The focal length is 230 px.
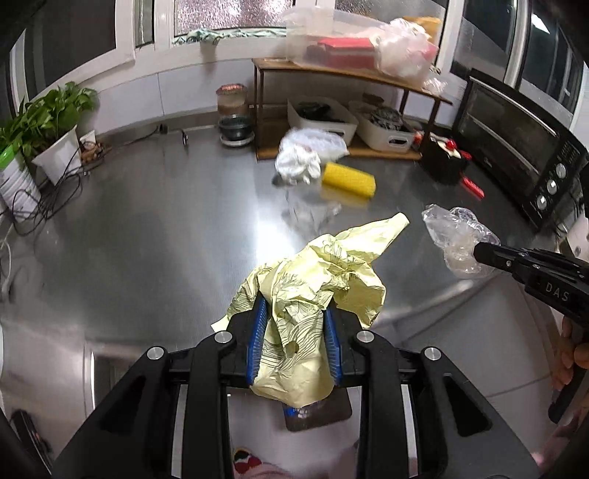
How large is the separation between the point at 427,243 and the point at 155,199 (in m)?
0.477

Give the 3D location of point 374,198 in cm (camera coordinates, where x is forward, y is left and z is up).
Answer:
(39.3, -14.6, 7.2)

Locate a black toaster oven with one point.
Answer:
(522, 155)

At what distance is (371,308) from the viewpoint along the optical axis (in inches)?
5.34

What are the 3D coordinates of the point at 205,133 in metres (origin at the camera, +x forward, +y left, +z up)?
(0.515, 0.234, 0.273)

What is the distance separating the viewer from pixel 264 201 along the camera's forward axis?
35.8 centimetres

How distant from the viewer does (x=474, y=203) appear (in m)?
0.439

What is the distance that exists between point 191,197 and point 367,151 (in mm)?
409

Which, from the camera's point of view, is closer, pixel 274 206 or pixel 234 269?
pixel 234 269

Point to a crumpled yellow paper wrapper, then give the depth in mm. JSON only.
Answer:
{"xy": [320, 279], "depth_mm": 113}

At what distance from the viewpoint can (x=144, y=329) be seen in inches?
8.17

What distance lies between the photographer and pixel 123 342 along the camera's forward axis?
192 millimetres

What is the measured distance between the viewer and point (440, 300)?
26.6cm

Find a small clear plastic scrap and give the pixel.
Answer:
[309, 213]

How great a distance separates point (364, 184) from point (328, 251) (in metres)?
0.291

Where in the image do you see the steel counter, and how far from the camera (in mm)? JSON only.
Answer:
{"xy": [147, 240], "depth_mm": 289}

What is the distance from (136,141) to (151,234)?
41.9 cm

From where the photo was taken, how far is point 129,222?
306 mm

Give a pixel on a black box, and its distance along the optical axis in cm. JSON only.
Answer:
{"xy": [441, 162], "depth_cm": 43.8}

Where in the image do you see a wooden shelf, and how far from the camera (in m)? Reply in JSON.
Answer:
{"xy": [346, 74], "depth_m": 0.327}

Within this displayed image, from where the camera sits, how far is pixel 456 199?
0.435m

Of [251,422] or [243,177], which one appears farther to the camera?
[251,422]
